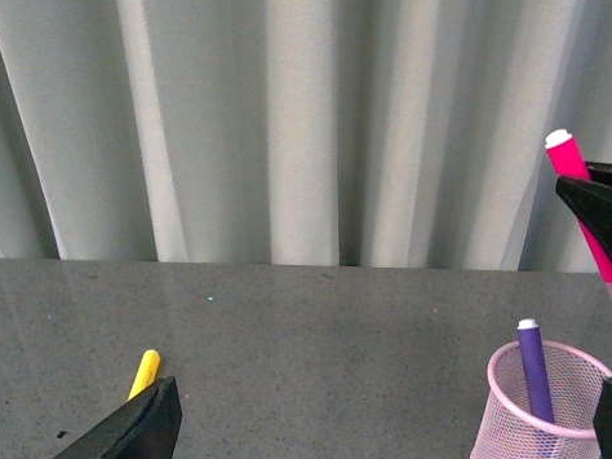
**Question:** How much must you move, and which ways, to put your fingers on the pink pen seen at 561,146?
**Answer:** right: 10.7 cm, up: 0.2 cm, forward: 18.6 cm

